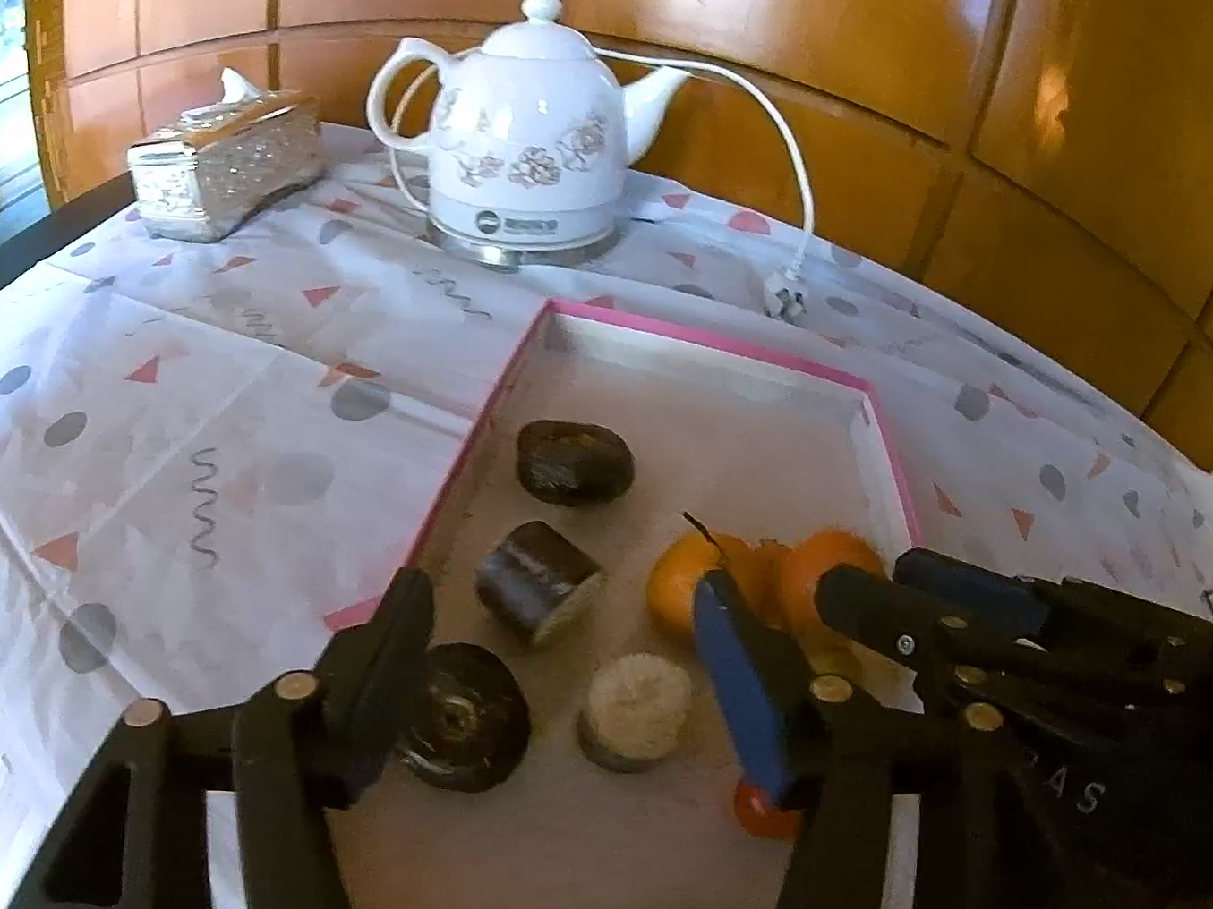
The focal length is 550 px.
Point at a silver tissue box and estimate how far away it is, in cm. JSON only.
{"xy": [226, 164], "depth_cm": 35.7}
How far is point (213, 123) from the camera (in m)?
0.34
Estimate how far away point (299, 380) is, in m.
0.26
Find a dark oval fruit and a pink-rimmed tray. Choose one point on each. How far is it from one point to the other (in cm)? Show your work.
Dark oval fruit: pixel (572, 462), depth ≈ 20.0 cm
Pink-rimmed tray: pixel (469, 435), depth ≈ 20.2 cm
Offset across the image ≈ 3.9 cm
Depth offset = 20.2 − 20.0 = 0.2 cm
Distance = √(offset across the image² + depth offset²) = √(3.9² + 0.2²) = 3.9 cm
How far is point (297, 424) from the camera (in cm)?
24.0
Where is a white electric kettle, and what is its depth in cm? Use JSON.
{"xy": [526, 146], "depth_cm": 31.8}
